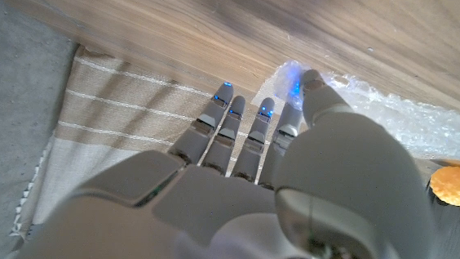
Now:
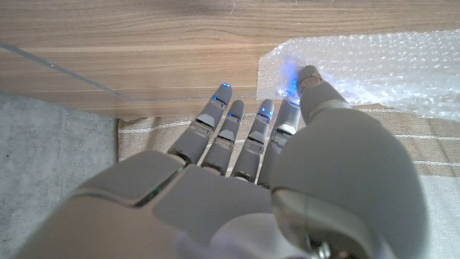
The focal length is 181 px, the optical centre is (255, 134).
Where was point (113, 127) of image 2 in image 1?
[70, 50]
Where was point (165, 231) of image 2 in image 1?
on the gripper
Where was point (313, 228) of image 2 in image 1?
on the gripper
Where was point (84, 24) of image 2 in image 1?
out of view
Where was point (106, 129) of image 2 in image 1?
[59, 49]
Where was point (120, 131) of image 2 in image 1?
[76, 58]
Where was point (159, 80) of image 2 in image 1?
[127, 32]
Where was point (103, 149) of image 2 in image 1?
[48, 71]
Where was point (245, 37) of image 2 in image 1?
[228, 42]
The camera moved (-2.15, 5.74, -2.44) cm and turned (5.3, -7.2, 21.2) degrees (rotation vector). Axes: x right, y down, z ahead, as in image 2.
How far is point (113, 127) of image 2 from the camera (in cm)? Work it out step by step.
In image 1: (70, 50)
Lens distortion: small, but non-square pixels can throw off triangulation
Depth by eye ≈ 75.9 cm
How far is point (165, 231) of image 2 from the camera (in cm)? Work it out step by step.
In image 1: it moves with the camera, so can't triangulate
Depth by eye ≈ 5.3 cm
